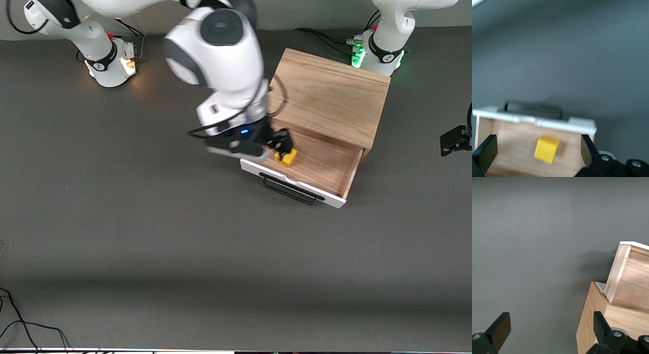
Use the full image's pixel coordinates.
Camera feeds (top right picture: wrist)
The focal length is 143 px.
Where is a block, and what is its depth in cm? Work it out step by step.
Position in the image: (546, 148)
Edge pixels: (536, 145), (556, 152)
Span in pixels = √((556 − 536)² + (152 − 145)²) = 21 px
True span ≈ 5.4 cm
Depth = focal length × true span ÷ span in pixels = 143 × 5.4 ÷ 21 = 36.8 cm
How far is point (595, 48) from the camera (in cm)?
46.1
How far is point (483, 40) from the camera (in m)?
0.54
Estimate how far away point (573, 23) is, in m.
0.47
